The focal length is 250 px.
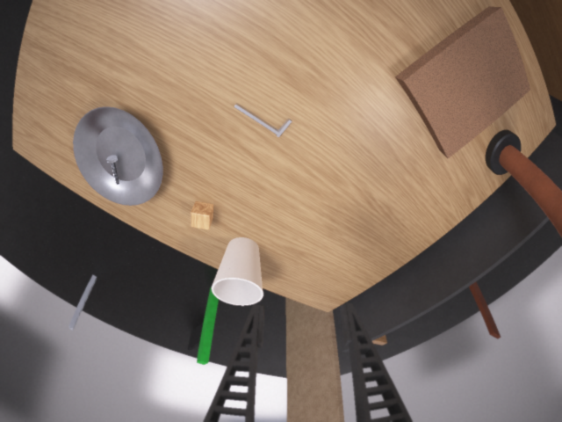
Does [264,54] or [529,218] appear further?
[529,218]

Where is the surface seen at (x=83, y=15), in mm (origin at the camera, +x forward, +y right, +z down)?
(203, -288, -286)

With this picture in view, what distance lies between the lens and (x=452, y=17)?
21.4 centimetres

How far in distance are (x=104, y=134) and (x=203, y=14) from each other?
246 mm

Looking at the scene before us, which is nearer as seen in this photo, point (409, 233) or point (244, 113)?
point (244, 113)

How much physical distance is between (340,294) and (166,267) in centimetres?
192.8

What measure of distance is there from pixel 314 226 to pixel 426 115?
0.890 feet

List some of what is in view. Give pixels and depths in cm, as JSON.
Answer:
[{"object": "bolt", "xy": [111, 161], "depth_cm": 34.0}, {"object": "plate", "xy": [129, 149], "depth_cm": 35.0}, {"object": "cup", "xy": [240, 267], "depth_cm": 40.9}, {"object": "box", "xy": [466, 80], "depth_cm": 24.7}, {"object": "block", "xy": [201, 215], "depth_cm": 40.0}, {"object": "hex key", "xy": [264, 122], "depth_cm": 32.8}]

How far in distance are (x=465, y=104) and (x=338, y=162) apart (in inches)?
8.69

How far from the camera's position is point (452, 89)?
259mm

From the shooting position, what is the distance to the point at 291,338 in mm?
1846

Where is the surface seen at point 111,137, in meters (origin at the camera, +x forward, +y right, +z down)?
(0.333, -0.278, -0.120)

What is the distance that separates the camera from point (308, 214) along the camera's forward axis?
1.443ft

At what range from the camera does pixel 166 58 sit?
26.9cm

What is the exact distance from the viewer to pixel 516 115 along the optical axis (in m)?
0.290

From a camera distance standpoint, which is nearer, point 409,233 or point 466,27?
point 466,27

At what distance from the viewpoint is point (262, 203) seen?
1.395 feet

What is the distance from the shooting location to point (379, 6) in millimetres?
224
